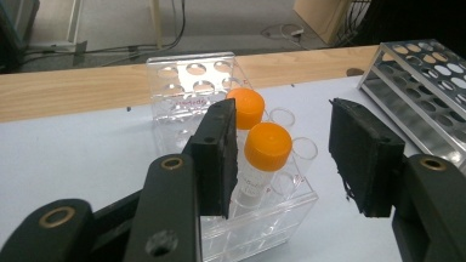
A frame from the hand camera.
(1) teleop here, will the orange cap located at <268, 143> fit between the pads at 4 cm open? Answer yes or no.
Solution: yes
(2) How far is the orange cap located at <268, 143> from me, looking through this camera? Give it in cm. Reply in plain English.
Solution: About 11.6 cm.
